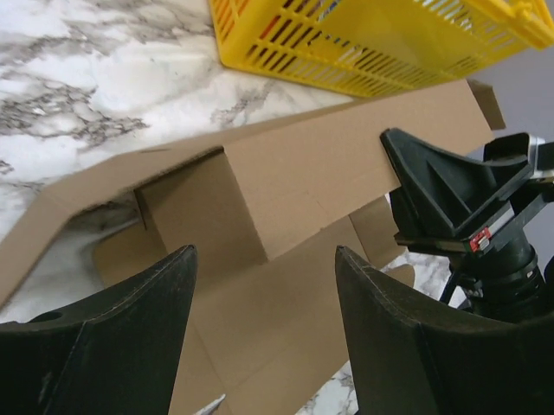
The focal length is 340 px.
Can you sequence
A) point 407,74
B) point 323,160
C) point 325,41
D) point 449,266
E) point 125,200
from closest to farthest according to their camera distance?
point 323,160 → point 449,266 → point 125,200 → point 325,41 → point 407,74

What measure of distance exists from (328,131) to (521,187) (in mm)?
162

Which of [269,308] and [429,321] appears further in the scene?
[269,308]

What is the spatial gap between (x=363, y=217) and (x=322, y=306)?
0.151 m

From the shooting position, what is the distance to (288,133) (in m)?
0.182

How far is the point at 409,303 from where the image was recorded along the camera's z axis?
0.084m

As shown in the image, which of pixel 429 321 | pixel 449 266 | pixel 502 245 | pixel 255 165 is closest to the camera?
pixel 429 321

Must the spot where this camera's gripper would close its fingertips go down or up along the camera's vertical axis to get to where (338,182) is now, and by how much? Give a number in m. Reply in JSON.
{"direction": "up", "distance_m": 0.035}

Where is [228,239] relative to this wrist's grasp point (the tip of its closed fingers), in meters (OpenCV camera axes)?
(-0.020, -0.005, 0.026)

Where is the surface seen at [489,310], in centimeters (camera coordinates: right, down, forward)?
(16.4, 7.8, 26.2)

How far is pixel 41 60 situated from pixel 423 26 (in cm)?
40.0

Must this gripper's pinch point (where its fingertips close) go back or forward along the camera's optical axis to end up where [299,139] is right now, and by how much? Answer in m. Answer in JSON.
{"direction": "forward", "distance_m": 0.037}

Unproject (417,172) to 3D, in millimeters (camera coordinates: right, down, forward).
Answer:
(93, -26, 227)

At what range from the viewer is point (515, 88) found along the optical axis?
1.951 feet

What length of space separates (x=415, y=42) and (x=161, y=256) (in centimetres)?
39.3

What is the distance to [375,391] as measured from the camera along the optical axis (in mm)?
91

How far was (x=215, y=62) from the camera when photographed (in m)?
0.416

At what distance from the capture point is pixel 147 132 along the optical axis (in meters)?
0.340

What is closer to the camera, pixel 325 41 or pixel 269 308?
pixel 269 308

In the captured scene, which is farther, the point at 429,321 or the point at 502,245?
the point at 502,245

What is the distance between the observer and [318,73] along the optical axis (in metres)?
0.465

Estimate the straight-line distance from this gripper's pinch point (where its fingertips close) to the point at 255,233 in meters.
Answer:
0.016

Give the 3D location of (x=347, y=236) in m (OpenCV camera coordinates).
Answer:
(0.093, 0.034, 0.465)

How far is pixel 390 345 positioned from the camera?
0.077m

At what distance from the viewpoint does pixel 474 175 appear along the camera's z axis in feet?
0.803

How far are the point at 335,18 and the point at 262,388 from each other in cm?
38.8

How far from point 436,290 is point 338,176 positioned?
44.4 centimetres
